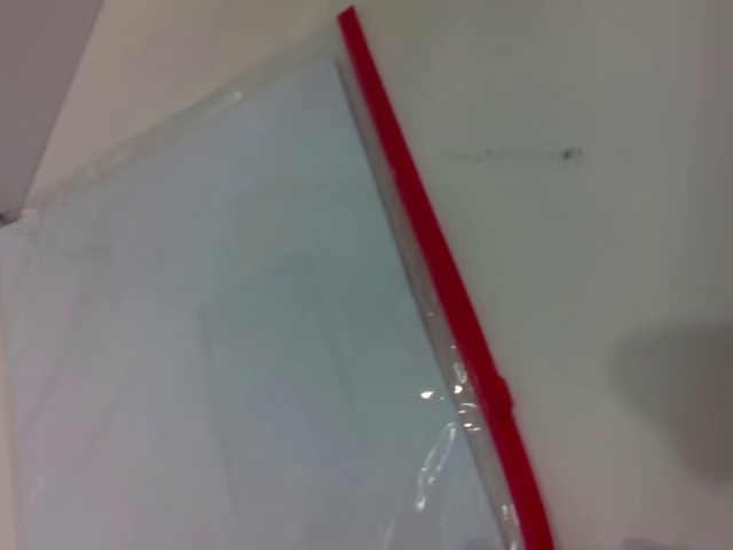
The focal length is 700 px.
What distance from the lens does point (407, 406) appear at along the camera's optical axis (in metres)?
0.259

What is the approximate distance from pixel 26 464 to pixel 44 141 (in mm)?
181

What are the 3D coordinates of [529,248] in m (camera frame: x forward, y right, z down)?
(0.260, 0.064, -0.011)

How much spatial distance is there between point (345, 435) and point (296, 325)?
52 millimetres

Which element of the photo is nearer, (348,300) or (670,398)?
(670,398)

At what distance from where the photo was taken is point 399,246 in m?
0.283

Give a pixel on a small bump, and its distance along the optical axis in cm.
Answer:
(495, 395), 24.7 cm

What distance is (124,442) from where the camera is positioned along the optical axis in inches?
12.09

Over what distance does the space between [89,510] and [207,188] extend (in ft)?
0.504

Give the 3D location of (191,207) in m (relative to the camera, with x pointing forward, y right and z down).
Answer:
(0.339, -0.081, -0.034)

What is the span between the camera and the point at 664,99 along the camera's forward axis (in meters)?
0.259

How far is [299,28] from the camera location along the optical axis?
35.0 centimetres

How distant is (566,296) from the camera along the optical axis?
249 mm

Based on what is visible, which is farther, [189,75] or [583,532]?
[189,75]

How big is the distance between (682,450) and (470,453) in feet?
0.219

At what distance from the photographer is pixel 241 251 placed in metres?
0.316

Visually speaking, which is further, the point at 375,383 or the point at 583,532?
the point at 375,383

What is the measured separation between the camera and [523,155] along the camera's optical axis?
10.81 inches
